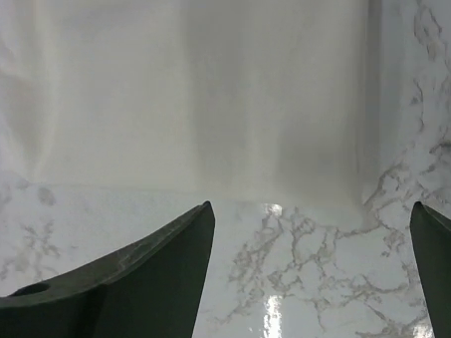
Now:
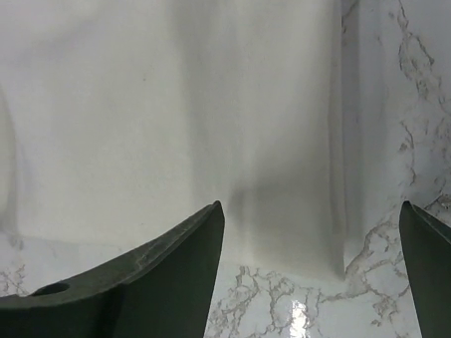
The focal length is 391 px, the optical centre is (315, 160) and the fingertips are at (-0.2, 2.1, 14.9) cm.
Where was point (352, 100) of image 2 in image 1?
[375, 62]
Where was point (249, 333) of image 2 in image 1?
[271, 271]
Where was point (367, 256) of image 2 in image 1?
[381, 195]
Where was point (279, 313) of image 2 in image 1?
[300, 251]
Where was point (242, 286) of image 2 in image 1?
[267, 228]
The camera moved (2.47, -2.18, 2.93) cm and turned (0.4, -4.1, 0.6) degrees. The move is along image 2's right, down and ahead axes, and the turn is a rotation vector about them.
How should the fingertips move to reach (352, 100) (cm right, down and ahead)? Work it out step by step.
Same point in image 1: (375, 62)
Lens distortion: small
Without the rotation = (375, 62) rotated by (-0.4, 4.1, -0.6) degrees = (403, 63)
Shift in x = 403 − 352 = 51 px
Pixels from centre = 403 − 315 = 88 px
Depth = (focal length × move right − pixels from centre × move ahead) ÷ shift = (391 × 2.47 − 88 × 2.93) ÷ 51 = (965.77 − 257.84) ÷ 51 = 707.93 ÷ 51 = 13.9 cm
Right of the camera = (x − centre x) × depth ÷ focal length = (352 − 315) × 13.9 ÷ 391 = 1.3 cm
Down from the camera = (y − centre y) × depth ÷ focal length = (100 − 160) × 13.9 ÷ 391 = -2.1 cm
Offset = (right, down, depth) − fingertips = (1.3, -2.1, 13.9) − (-0.2, 2.1, 14.9) = (1.5, -4.2, -1.0) cm
Between the fingers? no
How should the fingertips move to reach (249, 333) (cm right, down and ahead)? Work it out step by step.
Same point in image 1: (271, 271)
Lens distortion: small
Without the rotation = (271, 271) rotated by (-0.4, 4.1, -0.6) degrees = (300, 274)
Shift in y = 274 − 333 = -59 px
Pixels from centre = 274 − 160 = 114 px
Depth = (focal length × move down − pixels from centre × move ahead) ÷ shift = (391 × (-2.18) − 114 × 2.93) ÷ (-59) = (-852.38 − 334.02) ÷ (-59) = -1186.4 ÷ (-59) = 20.1 cm
Right of the camera = (x − centre x) × depth ÷ focal length = (249 − 315) × 20.1 ÷ 391 = -3.4 cm
Down from the camera = (y − centre y) × depth ÷ focal length = (333 − 160) × 20.1 ÷ 391 = 8.9 cm
Offset = (right, down, depth) − fingertips = (-3.4, 8.9, 20.1) − (-0.2, 2.1, 14.9) = (-3.2, 6.8, 5.2) cm
Between the fingers? no
